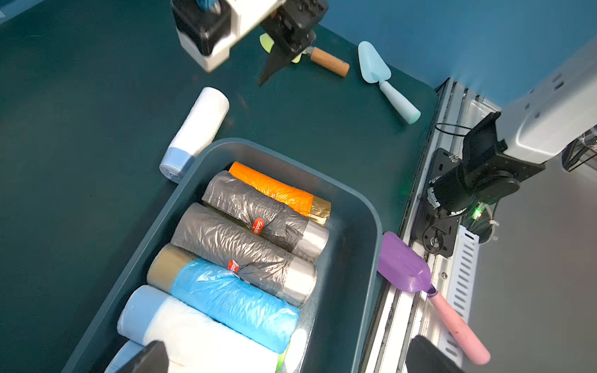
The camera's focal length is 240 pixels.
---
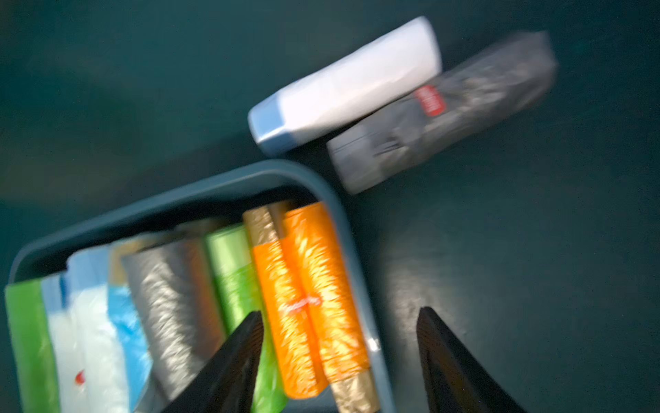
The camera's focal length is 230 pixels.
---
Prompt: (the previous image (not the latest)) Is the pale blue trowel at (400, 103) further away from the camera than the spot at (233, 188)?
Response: Yes

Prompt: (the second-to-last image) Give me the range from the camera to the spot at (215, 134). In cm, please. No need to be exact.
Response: Approximately 36 centimetres.

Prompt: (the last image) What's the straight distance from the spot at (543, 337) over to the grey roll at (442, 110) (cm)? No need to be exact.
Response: Roughly 19 centimetres in a straight line.

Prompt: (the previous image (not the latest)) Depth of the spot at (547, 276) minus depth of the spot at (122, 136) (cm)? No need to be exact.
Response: Depth difference is 9 centimetres.

